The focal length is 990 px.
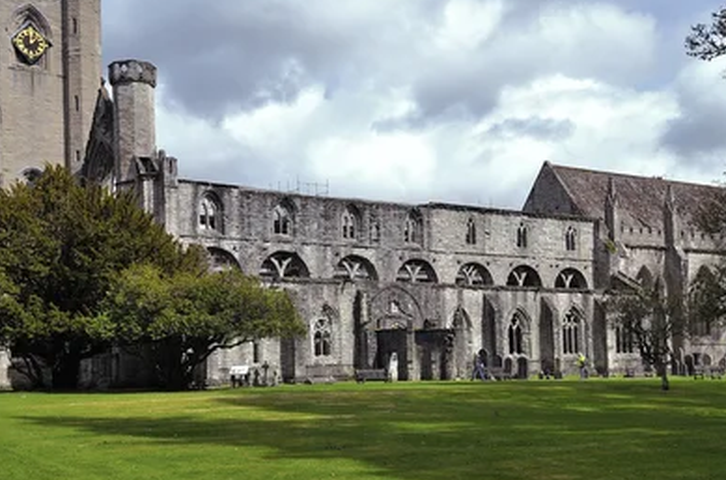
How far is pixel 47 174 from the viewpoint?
145ft

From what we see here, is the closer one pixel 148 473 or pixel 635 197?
pixel 148 473

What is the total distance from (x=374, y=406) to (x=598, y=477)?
14325 millimetres

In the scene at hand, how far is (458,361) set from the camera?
54.0 meters

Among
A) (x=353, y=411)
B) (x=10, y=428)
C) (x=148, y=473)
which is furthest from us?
(x=353, y=411)

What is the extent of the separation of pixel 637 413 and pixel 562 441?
767 cm

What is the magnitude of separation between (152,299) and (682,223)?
4964 cm

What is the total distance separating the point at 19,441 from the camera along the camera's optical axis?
17206mm

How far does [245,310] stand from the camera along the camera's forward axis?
39.6m

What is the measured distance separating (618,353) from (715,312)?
44.6m

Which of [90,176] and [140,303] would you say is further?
[90,176]

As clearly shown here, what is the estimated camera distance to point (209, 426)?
20.4 m

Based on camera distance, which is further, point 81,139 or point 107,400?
point 81,139

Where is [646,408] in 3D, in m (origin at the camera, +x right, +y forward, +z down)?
(7.53, 26.35, 4.46)

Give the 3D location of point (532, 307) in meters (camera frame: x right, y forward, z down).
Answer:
(10.69, 62.43, 4.24)

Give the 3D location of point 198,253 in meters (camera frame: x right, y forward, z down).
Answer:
(-7.58, 45.43, 0.60)

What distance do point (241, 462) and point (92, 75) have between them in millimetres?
55642

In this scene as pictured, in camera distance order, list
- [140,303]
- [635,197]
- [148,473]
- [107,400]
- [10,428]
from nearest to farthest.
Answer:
[148,473]
[10,428]
[107,400]
[140,303]
[635,197]

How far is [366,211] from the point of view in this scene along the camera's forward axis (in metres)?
60.1

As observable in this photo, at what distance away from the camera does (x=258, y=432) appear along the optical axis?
62.5 feet

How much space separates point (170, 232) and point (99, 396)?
16911 mm

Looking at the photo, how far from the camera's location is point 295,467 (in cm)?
1367

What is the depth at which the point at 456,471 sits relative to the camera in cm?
1345
